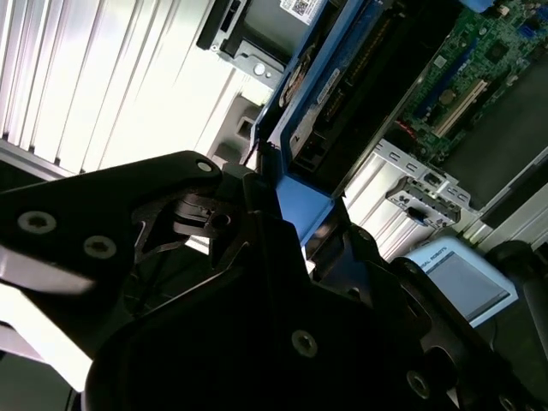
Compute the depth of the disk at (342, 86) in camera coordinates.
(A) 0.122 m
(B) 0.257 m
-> A
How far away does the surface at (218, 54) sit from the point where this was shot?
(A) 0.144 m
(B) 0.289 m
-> B
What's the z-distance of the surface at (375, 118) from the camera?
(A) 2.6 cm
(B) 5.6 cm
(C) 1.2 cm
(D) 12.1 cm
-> D
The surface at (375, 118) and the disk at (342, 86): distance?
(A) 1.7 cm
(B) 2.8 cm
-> A
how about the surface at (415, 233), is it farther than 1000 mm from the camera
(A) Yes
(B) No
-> B
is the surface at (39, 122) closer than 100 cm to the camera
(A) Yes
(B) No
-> A
